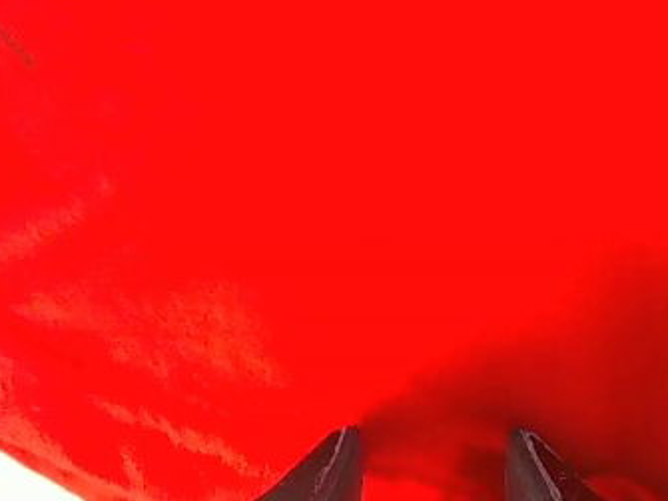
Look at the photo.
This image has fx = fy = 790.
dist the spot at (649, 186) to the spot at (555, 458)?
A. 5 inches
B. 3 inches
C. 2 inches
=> C
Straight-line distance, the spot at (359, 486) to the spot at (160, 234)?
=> 2 inches
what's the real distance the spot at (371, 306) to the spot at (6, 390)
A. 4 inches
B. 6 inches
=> A
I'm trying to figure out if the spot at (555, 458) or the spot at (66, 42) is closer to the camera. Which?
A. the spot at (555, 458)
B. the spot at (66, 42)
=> A
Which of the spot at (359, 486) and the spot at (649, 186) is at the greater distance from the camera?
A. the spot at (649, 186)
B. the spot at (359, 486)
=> B
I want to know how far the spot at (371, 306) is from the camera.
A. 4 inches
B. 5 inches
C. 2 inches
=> B
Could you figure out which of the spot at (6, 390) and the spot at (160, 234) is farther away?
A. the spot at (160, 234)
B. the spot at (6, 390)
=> B
